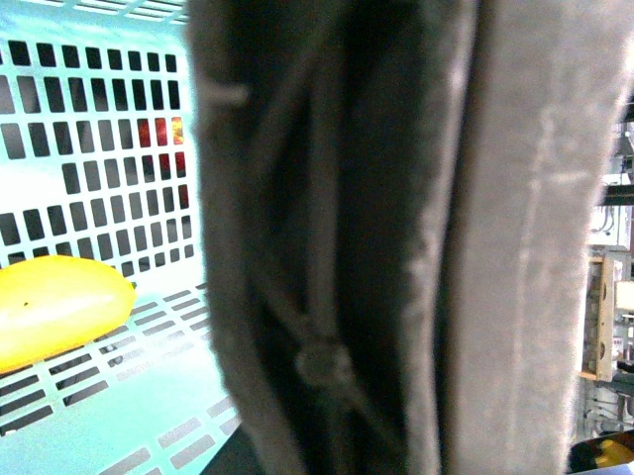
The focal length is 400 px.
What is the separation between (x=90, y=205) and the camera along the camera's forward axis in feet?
0.912

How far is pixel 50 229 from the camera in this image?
0.261 m

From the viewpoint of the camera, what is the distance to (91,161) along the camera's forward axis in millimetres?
273

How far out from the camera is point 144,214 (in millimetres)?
308

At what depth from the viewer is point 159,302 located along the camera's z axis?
31.7cm

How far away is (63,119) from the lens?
25.3 cm
